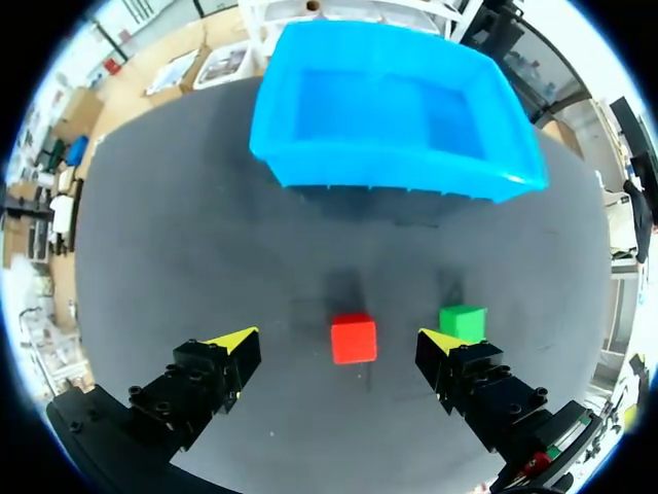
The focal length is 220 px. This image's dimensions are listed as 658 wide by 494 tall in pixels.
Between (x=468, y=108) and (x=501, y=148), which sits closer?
(x=501, y=148)

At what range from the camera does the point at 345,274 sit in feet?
0.558

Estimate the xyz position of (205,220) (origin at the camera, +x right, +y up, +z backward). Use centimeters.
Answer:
(-11.8, 2.8, -16.5)

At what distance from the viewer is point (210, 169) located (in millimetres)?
168

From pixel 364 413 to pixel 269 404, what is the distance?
8.9cm

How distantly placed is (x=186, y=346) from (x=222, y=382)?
0.072 feet

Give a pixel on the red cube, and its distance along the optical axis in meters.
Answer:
(353, 338), 0.139 meters

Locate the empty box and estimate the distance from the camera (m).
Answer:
(308,164), 0.130 m

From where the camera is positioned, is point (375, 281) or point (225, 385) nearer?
point (225, 385)

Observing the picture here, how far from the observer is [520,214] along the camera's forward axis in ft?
0.605

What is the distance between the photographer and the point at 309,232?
171 millimetres

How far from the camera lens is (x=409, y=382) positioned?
0.167 metres

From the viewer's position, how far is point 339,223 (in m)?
0.172

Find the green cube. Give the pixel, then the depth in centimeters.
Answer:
(463, 323), 14.4 centimeters

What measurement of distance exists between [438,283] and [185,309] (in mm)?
230

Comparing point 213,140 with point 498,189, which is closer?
point 498,189

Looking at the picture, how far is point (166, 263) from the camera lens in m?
0.160

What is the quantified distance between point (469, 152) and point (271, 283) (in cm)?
23.3

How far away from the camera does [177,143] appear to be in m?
0.168

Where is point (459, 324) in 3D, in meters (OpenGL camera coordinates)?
(0.094, -0.057, -0.144)
